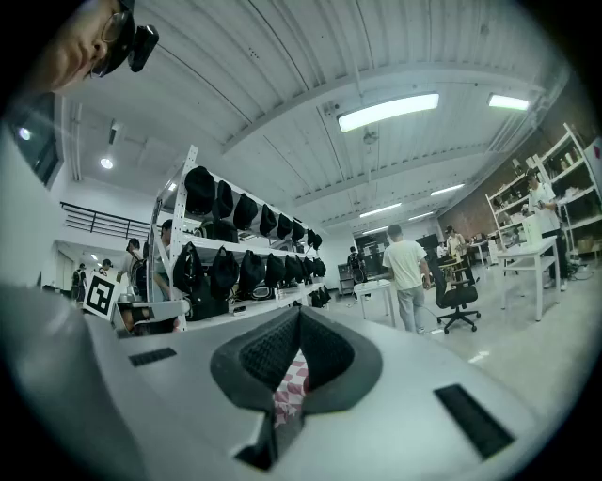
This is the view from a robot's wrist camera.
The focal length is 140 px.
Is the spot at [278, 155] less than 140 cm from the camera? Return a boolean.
False

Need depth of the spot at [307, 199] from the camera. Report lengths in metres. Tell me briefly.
The camera is separated from the spot at [307, 199] by 3.094 m.

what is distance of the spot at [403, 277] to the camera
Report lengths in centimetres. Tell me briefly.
In this image, the depth of the spot at [403, 277] is roughly 145.1 cm.

